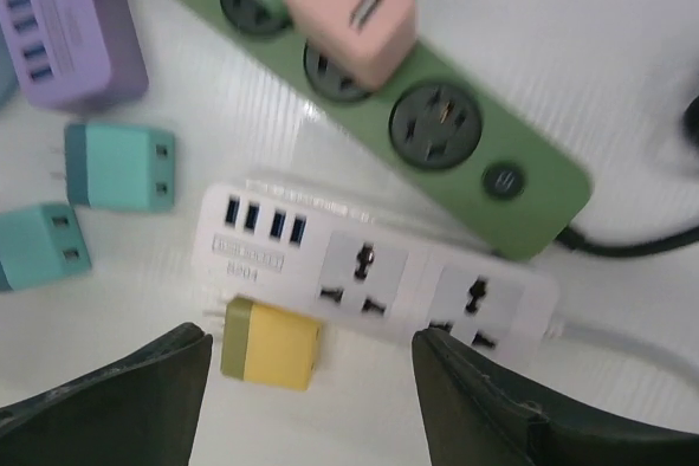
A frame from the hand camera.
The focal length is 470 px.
Trimming the picture strip by strip from its top, does the pink plug survive longer than the white power strip?
=> No
If the white power strip and the pink plug were towed in a line straight toward the camera, would the pink plug be in front?
=> Yes
